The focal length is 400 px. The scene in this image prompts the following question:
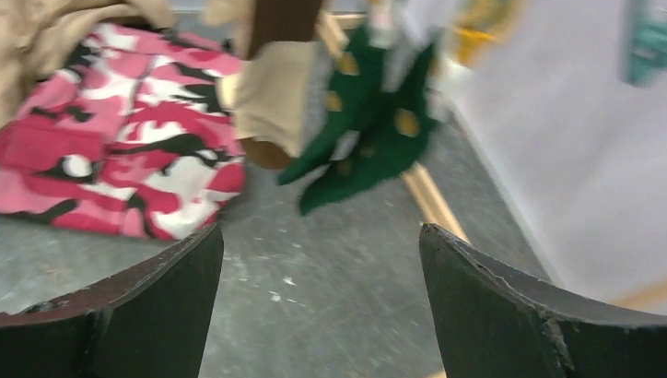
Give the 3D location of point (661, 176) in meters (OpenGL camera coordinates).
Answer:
(0.360, 0.014, -0.440)

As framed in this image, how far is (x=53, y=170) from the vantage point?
43.2 centimetres

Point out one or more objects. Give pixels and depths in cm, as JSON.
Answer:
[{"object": "green socks", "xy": [369, 121], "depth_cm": 29.1}]

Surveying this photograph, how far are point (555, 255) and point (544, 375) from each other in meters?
0.578

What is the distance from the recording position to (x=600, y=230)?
0.511 meters

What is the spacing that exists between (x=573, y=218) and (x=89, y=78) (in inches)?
26.15

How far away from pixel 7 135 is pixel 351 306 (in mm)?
435

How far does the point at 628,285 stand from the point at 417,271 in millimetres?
251

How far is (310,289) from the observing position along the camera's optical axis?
0.462 metres

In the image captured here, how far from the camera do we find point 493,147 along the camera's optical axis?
25.80 inches

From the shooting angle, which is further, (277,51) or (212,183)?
(212,183)

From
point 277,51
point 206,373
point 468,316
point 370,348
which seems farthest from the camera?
point 370,348

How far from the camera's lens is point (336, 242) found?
0.504 meters

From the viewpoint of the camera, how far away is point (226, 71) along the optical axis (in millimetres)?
551

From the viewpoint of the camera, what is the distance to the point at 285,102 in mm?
326

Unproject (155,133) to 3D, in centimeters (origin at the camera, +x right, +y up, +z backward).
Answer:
(-21.9, 6.9, -48.3)

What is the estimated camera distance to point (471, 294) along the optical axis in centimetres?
9.9

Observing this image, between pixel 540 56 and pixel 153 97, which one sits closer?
pixel 153 97
